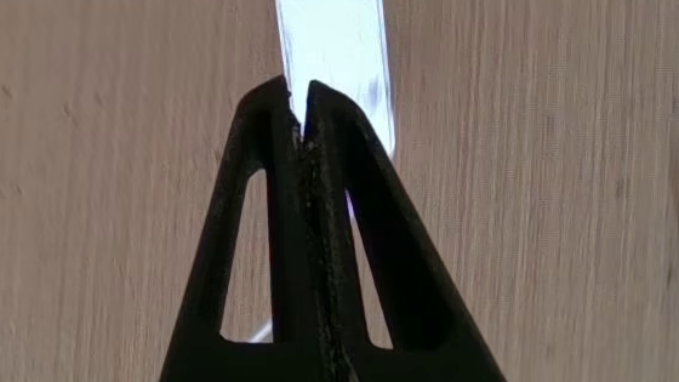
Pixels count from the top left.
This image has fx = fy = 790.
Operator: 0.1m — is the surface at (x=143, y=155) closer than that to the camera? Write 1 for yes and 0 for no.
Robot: 0
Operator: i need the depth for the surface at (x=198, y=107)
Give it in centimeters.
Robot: 26.9cm.
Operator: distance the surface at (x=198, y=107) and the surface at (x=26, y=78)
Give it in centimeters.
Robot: 6.7cm.
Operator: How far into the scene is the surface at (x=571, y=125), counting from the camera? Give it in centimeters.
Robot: 25.9cm.
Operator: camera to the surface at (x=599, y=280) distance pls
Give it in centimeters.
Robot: 25.8cm.
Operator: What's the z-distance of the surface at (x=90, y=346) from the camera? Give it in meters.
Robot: 0.270m.
